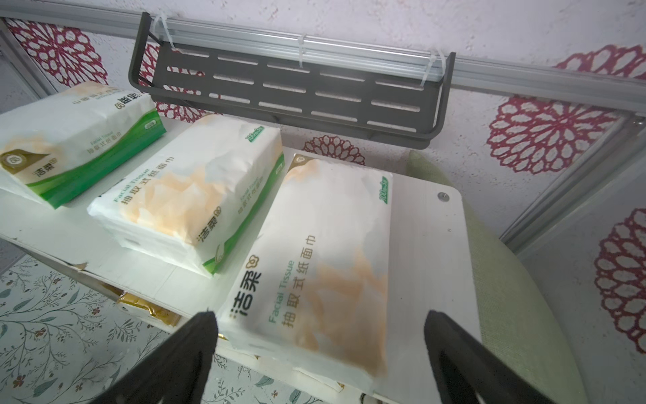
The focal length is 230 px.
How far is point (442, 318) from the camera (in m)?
0.087
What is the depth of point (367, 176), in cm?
17.8
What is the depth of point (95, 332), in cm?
45.9
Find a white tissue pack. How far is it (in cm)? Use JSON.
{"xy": [178, 212], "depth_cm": 15.0}
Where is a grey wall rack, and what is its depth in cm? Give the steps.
Position in the image: (375, 107)
Opposite edges: (131, 61), (447, 102)
Span in the image = √((447 − 131)² + (102 − 61)²) = 319 px
True span ≈ 48.1 cm
Distance from the camera = focal length × true span / span in the image = 230 × 48.1 / 319 = 34.7 cm
